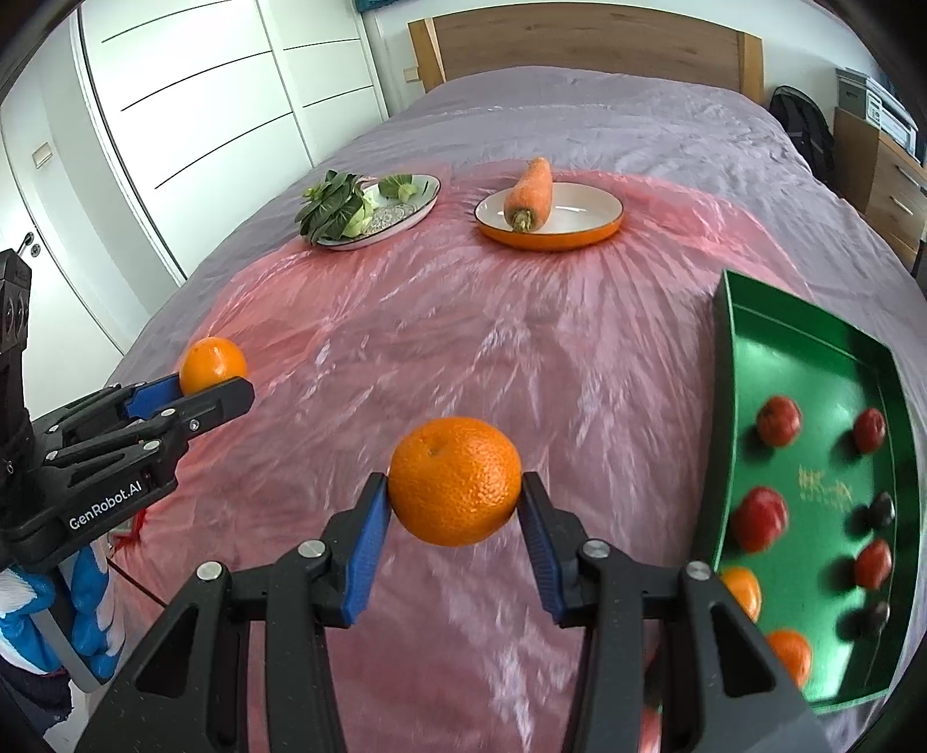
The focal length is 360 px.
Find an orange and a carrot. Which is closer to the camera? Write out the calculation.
Orange: pixel (455, 471), depth ≈ 10.2 cm
Carrot: pixel (529, 202), depth ≈ 32.0 cm
Compare the depths: 10.2 < 32.0
Answer: orange
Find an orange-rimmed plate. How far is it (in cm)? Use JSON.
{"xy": [587, 215], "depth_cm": 34.4}
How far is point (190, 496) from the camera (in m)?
0.223
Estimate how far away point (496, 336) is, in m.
0.259
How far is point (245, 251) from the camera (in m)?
0.493
